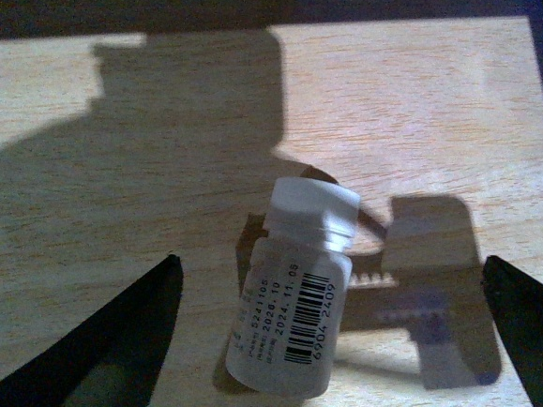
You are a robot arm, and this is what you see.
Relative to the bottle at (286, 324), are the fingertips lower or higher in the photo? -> Higher.
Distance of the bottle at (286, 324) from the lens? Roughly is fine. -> 4 inches.
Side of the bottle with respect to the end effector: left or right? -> Left.
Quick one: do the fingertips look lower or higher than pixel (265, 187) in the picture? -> Lower.
